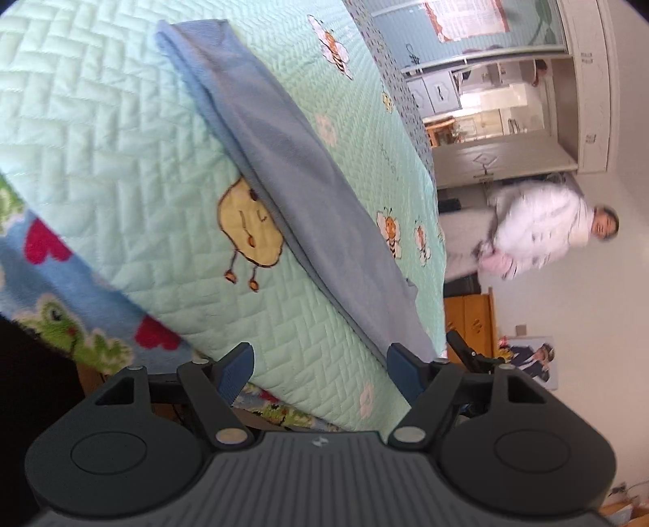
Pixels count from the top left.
In this image, the blue garment at (300, 178) is behind the surface at (279, 369) by roughly four centimetres.
Looking through the camera, the quilted bed at (101, 133) is about twelve centimetres away.
The z-distance from the camera to the surface at (371, 375) is thirty-eight centimetres.
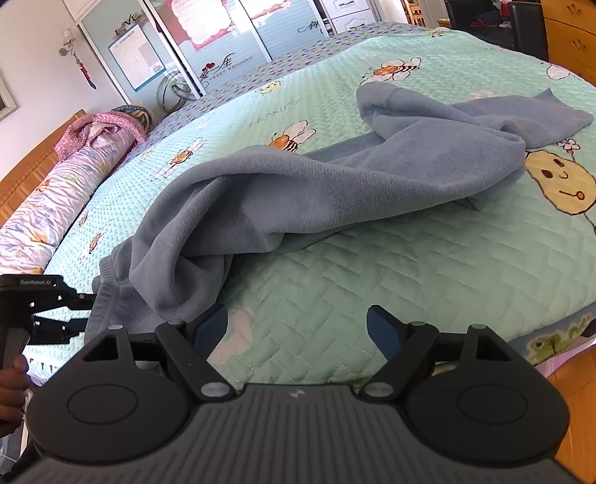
In this image, the surface at (107, 177) is behind the garment at (335, 182) by roughly one hundred four centimetres.
Looking through the camera, the mint green quilt at (373, 279) is about twenty centimetres away.
The z-distance from the camera to the surface at (404, 33) is seventy-eight centimetres.
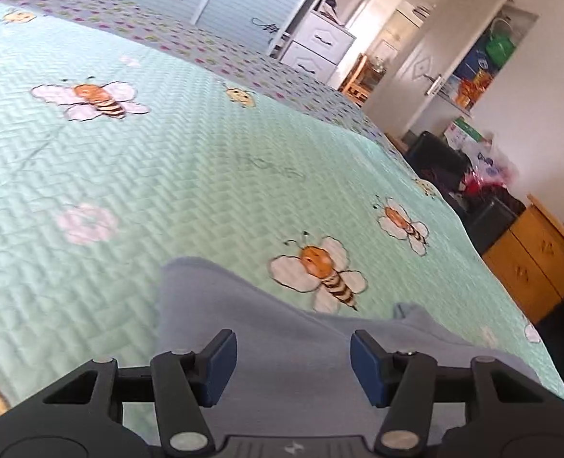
In this image, the mint-green bee-print bedspread at (155, 174) is behind the surface at (451, 438) by roughly thirty-two centimetres.
Looking through the camera, the surface at (513, 23) is about two hundred five centimetres away.
The z-distance from the camera to the surface at (382, 308) is forty centimetres.
